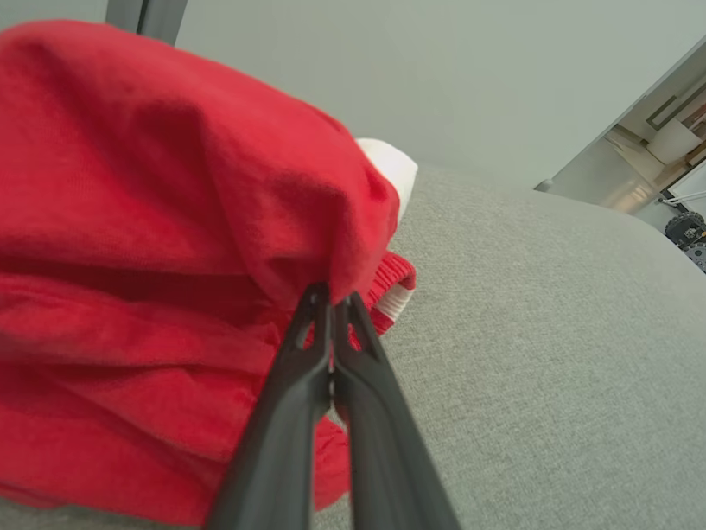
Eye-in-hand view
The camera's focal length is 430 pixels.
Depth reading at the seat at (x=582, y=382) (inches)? 11.1 inches.
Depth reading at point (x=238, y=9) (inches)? 18.4 inches.
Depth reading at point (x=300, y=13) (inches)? 19.7 inches.
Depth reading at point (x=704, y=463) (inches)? 11.8 inches.
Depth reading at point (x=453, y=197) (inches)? 14.8 inches.
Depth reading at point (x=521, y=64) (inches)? 29.0 inches.
